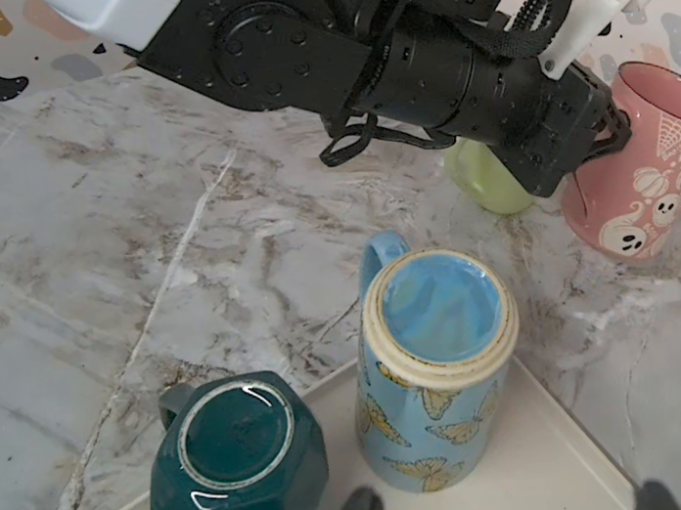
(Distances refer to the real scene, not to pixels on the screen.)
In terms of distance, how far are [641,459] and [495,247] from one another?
188 mm

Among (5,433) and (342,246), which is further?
(342,246)

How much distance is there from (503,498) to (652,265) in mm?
233

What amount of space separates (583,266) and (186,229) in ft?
1.031

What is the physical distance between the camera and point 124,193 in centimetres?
57.8

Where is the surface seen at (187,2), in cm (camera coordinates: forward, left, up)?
(24.3, 5.2, 8.4)

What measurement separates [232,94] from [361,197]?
310mm

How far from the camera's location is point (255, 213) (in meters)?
0.565

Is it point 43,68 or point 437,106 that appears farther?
point 43,68

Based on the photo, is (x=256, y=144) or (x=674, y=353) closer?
(x=674, y=353)

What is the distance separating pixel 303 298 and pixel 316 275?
0.021 meters

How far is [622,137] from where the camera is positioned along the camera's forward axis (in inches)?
15.68

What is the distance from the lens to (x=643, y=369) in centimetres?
46.2

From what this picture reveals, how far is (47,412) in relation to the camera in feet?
1.519

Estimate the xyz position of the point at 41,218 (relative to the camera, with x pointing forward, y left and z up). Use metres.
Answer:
(0.563, 0.211, 0.031)

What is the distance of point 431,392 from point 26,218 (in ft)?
1.190

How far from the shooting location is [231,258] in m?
0.536

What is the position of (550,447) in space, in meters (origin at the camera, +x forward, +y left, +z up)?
(0.427, -0.136, -0.116)

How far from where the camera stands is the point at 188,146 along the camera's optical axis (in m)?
0.615

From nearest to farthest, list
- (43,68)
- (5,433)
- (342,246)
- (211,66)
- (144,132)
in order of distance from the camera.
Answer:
(211,66) → (5,433) → (342,246) → (144,132) → (43,68)

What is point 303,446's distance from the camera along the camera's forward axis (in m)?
0.317

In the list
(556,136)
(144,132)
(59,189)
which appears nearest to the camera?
(556,136)

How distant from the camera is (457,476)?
1.340 feet
